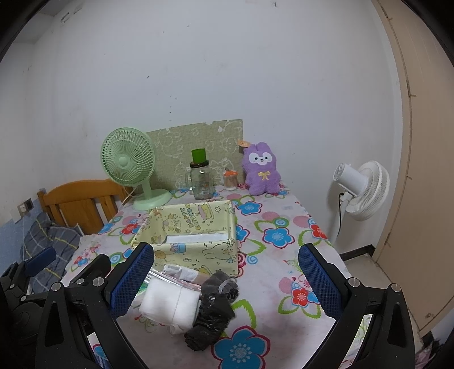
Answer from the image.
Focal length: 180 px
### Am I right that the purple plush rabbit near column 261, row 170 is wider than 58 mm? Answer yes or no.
Yes

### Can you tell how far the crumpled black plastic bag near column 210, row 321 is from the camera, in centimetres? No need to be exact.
Roughly 21 cm.

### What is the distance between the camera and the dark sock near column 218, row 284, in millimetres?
269 mm or so.

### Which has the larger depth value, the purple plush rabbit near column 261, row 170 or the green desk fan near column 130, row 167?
The purple plush rabbit, I'd say.

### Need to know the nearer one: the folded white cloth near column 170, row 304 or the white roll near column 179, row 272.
Closer: the folded white cloth

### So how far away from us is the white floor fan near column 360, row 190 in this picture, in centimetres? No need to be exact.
60 cm from the camera.

